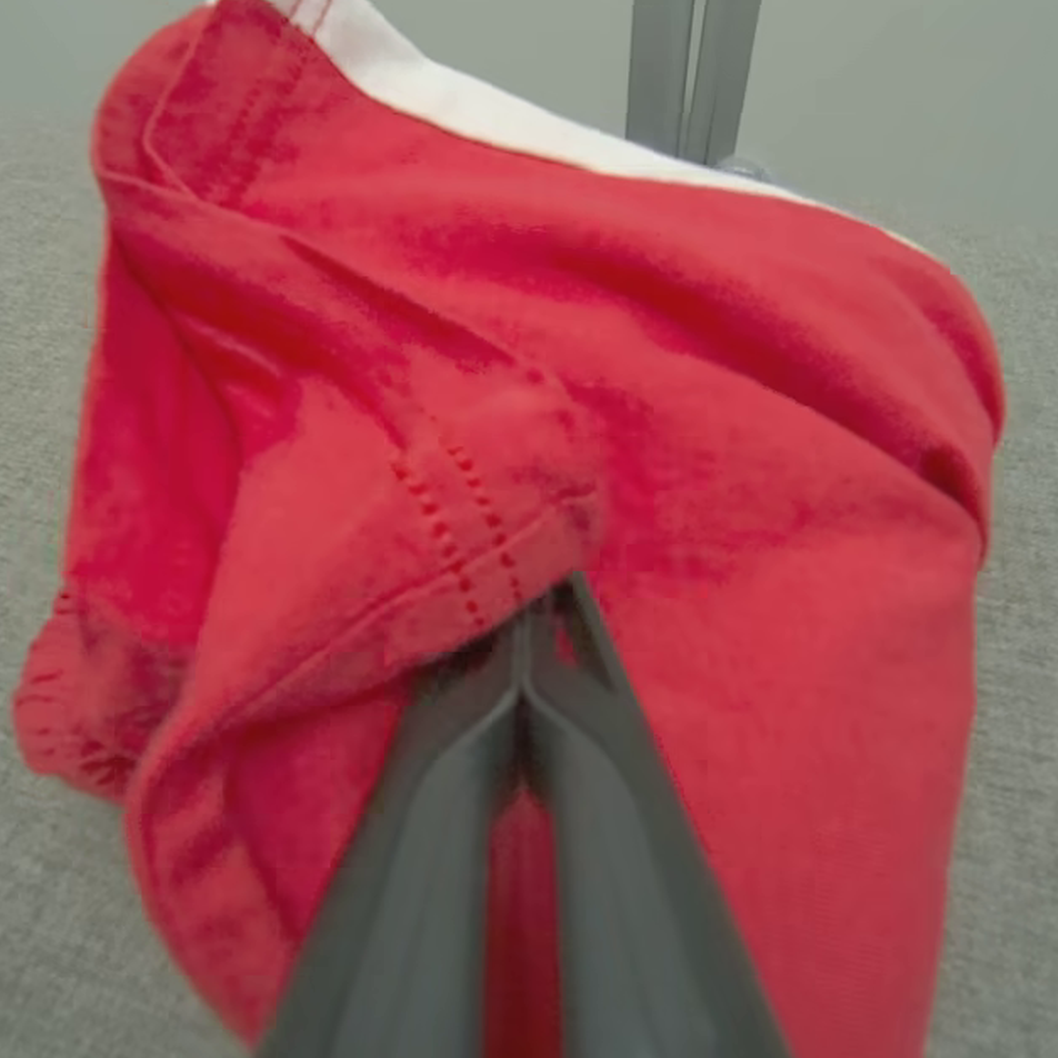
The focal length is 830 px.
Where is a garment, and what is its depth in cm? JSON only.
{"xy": [502, 354], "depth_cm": 10.6}
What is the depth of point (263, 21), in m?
0.144
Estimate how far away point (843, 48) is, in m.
0.488
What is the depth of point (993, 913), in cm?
11.6
